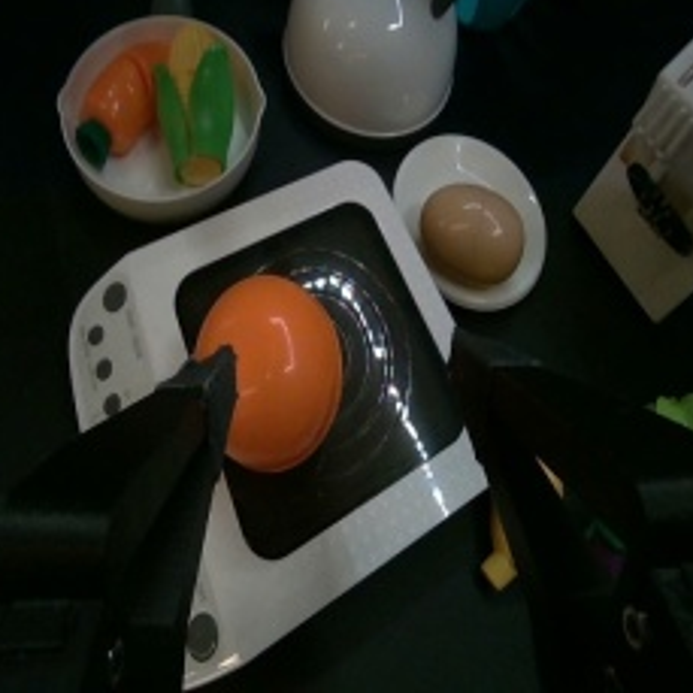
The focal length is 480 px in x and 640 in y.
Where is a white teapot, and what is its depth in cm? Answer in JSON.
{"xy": [379, 28], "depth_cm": 30.9}
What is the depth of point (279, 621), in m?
0.197
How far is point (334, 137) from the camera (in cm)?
34.4
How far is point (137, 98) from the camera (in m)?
0.308
